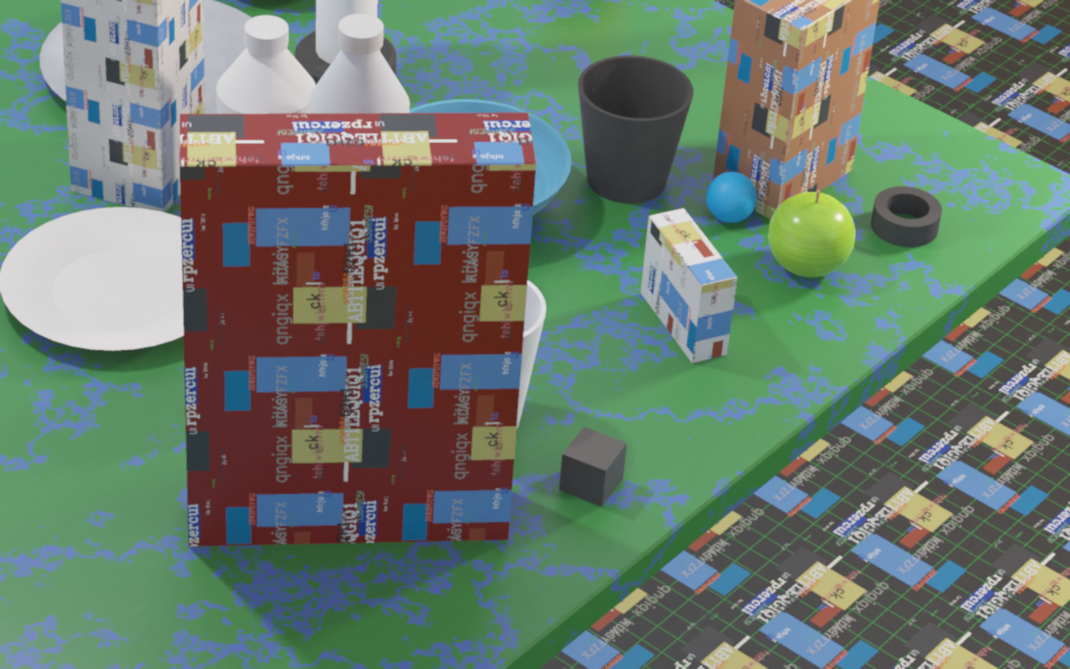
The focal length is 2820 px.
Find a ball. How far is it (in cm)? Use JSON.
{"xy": [731, 196], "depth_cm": 205.7}
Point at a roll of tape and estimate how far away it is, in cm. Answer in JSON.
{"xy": [903, 227], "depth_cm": 206.1}
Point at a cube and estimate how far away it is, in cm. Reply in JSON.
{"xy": [593, 466], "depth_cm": 181.6}
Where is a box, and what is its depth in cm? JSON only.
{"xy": [688, 285], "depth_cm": 192.9}
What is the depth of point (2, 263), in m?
1.967
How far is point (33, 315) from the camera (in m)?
1.929
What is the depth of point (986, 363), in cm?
300.3
